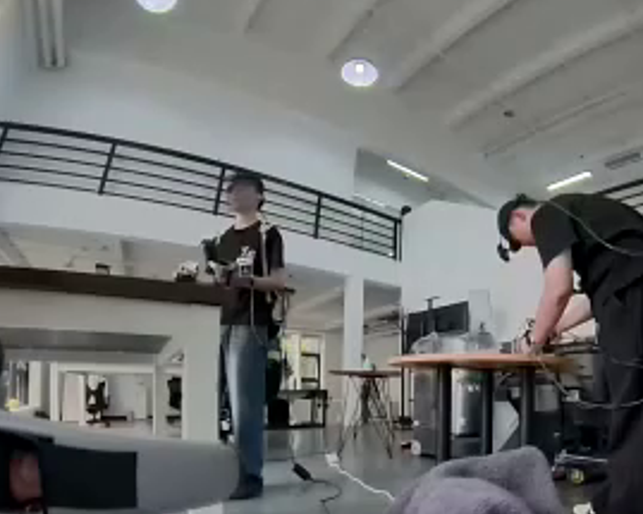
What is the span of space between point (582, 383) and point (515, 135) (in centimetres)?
601.0

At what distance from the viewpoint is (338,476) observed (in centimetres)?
206.6

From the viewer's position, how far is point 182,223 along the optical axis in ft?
17.467

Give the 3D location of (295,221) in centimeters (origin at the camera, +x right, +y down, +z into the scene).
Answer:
(-39.7, -54.0, 582.5)

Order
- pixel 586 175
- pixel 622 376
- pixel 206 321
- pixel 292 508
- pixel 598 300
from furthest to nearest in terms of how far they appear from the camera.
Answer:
pixel 586 175 > pixel 292 508 > pixel 598 300 > pixel 622 376 > pixel 206 321

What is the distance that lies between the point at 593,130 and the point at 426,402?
6.309 m

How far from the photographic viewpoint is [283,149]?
20.129 ft

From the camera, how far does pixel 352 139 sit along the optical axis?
663.4 centimetres

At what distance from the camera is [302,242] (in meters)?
5.664

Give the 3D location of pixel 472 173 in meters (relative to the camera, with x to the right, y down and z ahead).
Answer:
(3.081, -1.923, 7.527)

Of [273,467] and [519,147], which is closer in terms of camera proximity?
[273,467]

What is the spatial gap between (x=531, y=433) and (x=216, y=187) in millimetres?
5233

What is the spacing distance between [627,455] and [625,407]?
17.8 centimetres

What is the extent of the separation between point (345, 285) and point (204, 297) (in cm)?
529.3

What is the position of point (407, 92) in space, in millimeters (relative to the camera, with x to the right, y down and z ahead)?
(1414, -3092, 6704)

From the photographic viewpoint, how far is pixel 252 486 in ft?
5.879

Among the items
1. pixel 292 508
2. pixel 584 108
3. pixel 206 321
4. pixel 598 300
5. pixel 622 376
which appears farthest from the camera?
pixel 584 108

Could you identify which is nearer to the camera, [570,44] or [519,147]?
[570,44]

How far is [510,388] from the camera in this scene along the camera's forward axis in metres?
1.941

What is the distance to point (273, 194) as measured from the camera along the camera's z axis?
229.31 inches

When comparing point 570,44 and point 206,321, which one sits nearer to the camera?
point 206,321

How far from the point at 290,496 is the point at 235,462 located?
6.495ft

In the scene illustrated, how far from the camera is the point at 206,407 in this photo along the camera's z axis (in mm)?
560
